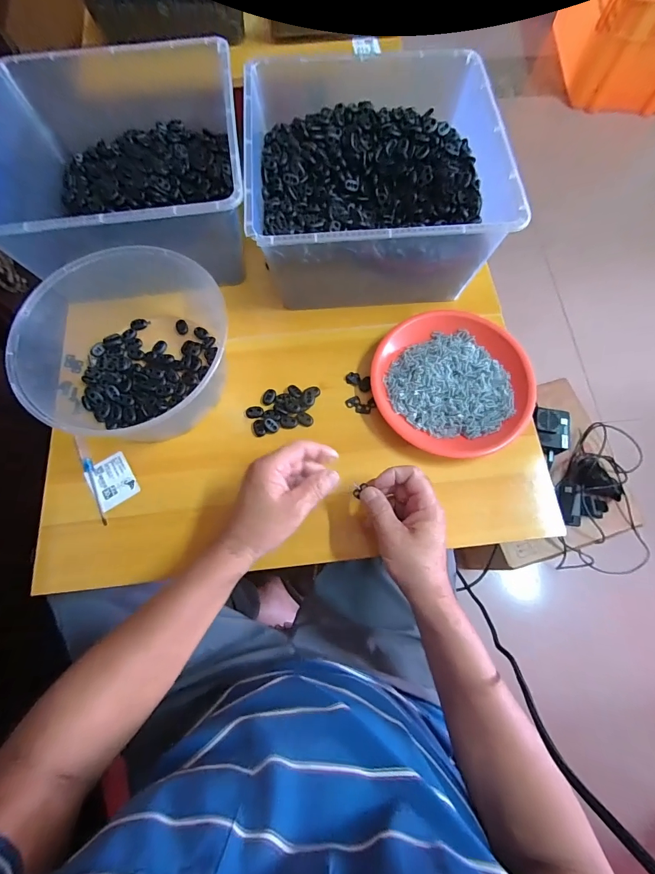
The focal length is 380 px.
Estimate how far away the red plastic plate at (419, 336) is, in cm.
47.8
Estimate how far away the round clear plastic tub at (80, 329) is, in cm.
45.8
